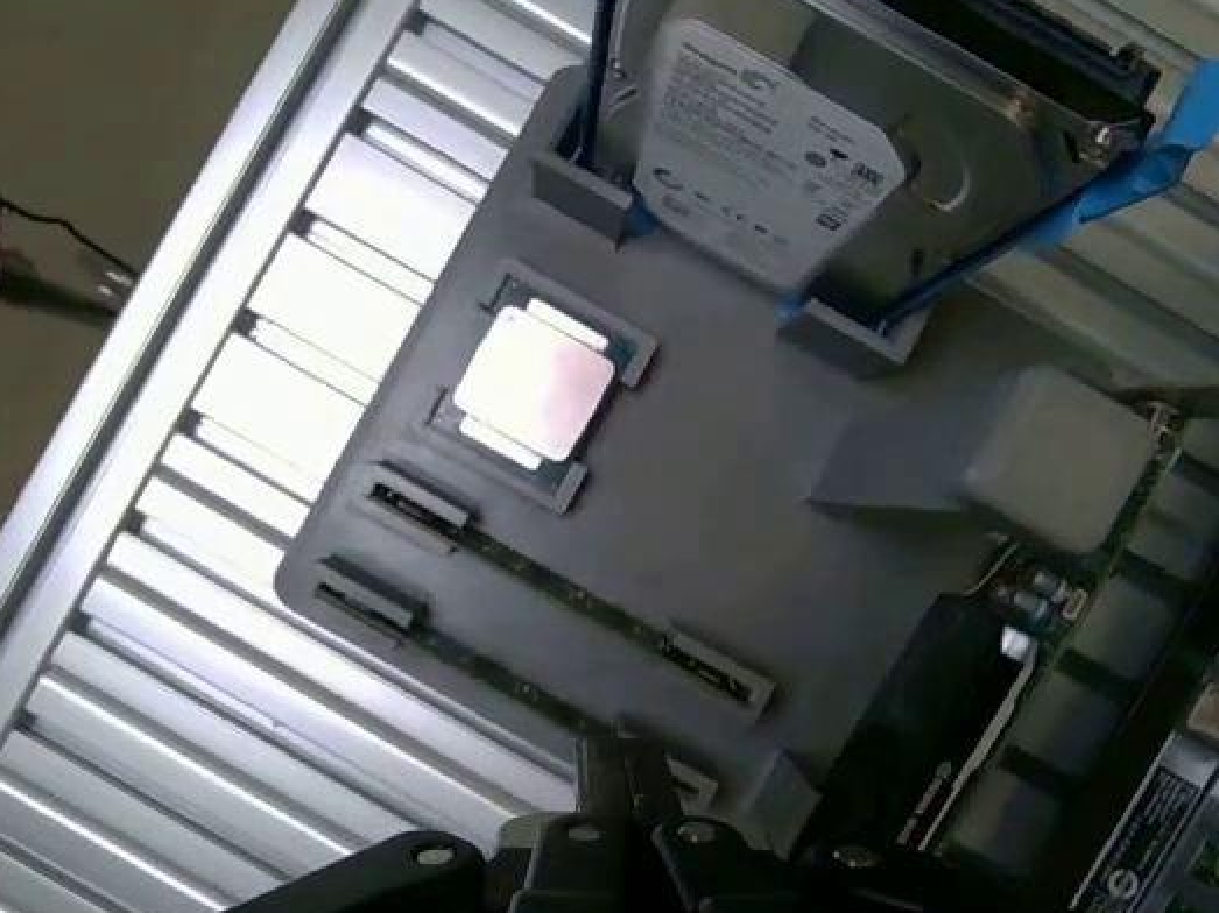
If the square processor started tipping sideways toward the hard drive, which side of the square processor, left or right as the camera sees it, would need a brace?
right
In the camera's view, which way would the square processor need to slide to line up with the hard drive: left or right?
right
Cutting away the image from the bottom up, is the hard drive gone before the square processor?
no
